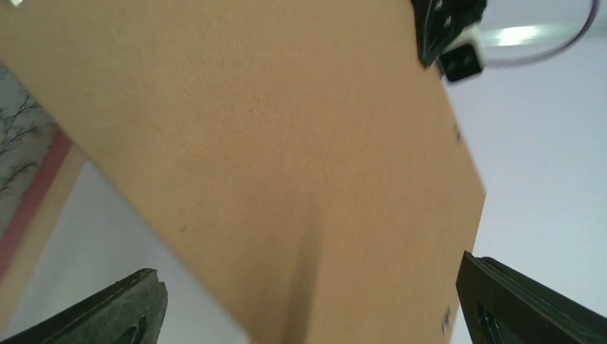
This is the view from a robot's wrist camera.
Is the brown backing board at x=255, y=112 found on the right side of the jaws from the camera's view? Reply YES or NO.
NO

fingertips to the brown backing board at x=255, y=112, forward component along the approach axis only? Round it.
The forward offset of the brown backing board at x=255, y=112 from the gripper's fingertips along the gripper's axis is 7 cm.

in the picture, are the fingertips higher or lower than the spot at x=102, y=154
In the picture, the fingertips appear lower than the spot at x=102, y=154.

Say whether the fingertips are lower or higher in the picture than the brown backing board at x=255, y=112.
The fingertips are lower in the picture.

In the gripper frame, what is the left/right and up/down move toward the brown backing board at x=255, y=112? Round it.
To line the gripper up with the brown backing board at x=255, y=112 in its own frame, it should move 3 cm left and 4 cm up.

